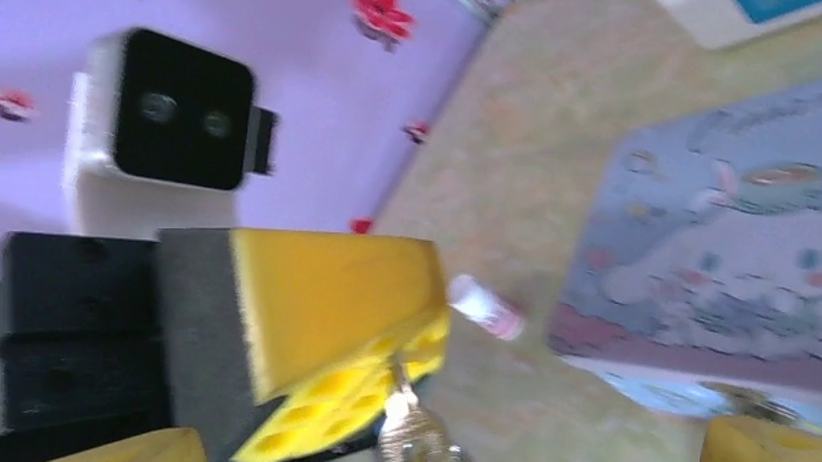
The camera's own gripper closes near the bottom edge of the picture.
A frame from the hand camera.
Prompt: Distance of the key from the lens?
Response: 10.6 centimetres

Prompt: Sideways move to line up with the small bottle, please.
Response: Right by 2.9 centimetres

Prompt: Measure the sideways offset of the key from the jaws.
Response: Left by 0.9 centimetres

